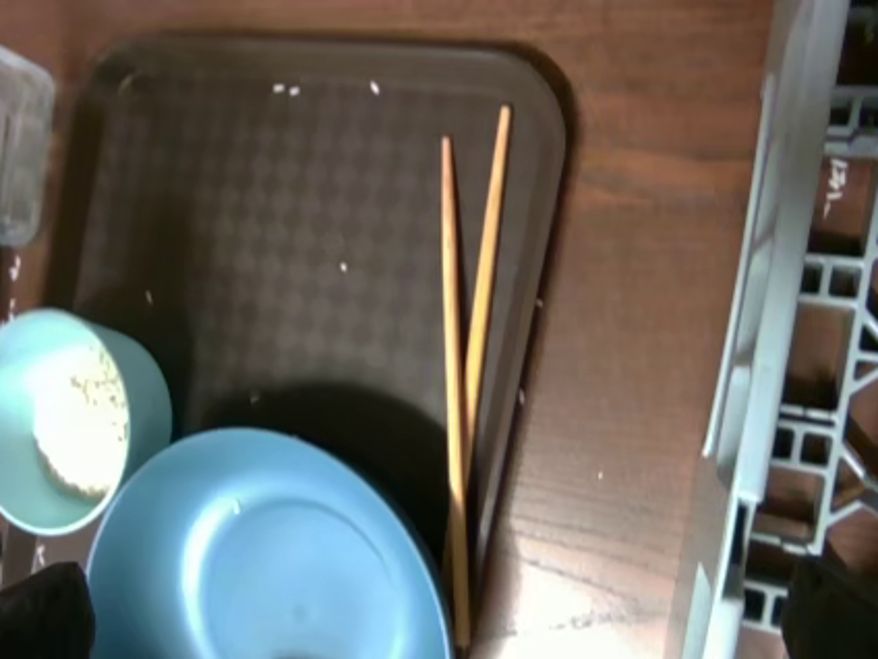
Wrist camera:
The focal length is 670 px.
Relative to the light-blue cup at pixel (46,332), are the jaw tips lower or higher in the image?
Lower
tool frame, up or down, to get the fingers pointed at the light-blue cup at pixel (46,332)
Down
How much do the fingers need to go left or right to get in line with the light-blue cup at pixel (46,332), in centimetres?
Left: 22.3 cm
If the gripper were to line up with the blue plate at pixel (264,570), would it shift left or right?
Left
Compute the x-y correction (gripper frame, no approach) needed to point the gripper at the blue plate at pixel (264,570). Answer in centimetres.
Left: 9.8 cm / down: 17.8 cm
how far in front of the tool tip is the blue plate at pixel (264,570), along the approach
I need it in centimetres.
21.2 cm
